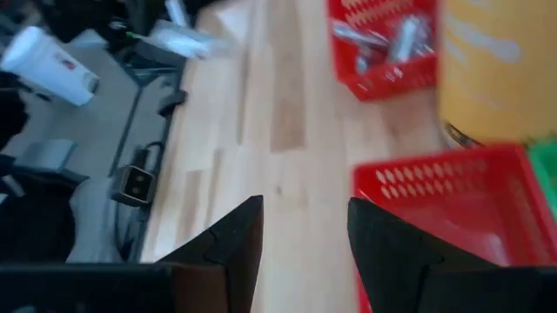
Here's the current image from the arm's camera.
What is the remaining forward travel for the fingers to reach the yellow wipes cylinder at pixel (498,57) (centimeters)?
5.1 cm
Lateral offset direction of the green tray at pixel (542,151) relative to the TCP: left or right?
Right
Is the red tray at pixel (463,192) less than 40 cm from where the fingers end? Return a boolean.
True
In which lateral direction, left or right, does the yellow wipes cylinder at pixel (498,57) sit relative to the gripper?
Right
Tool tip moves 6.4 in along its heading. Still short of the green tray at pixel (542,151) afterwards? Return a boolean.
False
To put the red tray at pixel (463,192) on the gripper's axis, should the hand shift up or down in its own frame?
Down
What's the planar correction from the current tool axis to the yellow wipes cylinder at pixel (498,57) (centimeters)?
9.7 cm right; 5.3 cm up
